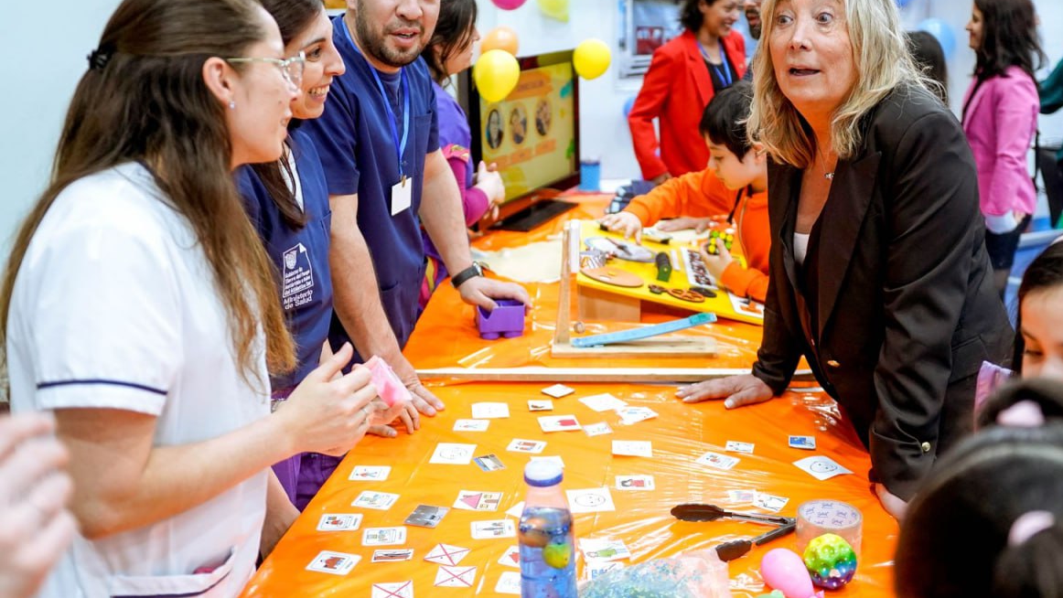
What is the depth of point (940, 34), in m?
5.469
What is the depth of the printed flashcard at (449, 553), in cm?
148.0
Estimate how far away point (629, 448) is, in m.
1.822
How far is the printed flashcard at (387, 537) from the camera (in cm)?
153.6
